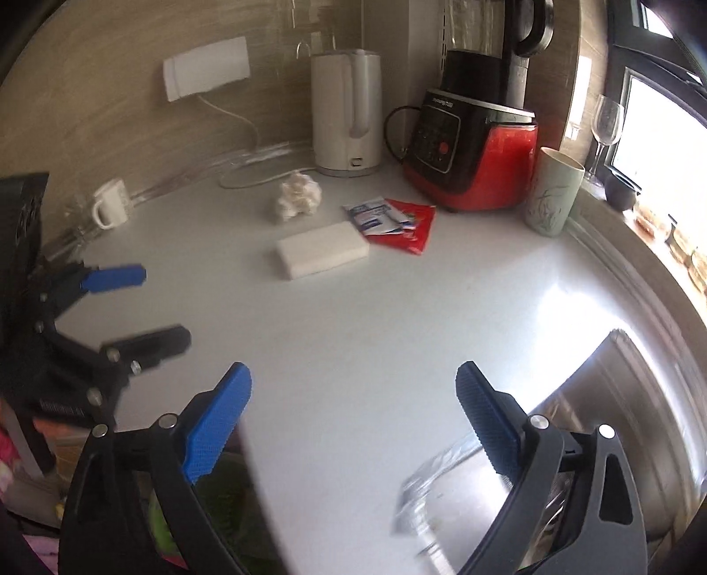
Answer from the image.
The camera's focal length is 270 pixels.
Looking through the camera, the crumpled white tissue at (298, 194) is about 371 mm away.
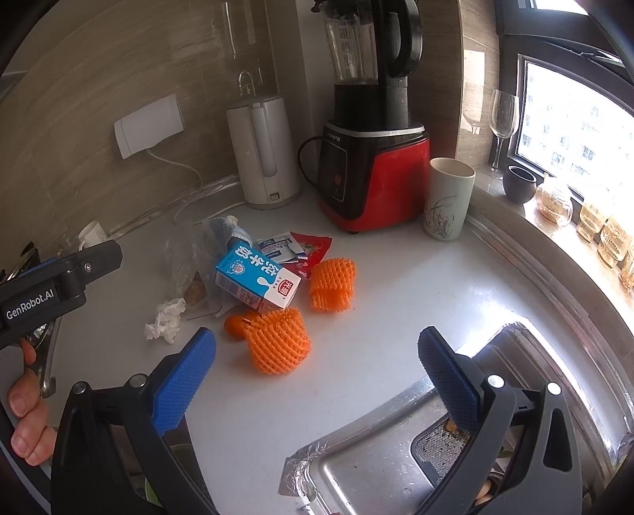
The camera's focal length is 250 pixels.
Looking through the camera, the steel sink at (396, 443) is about 204 mm away.
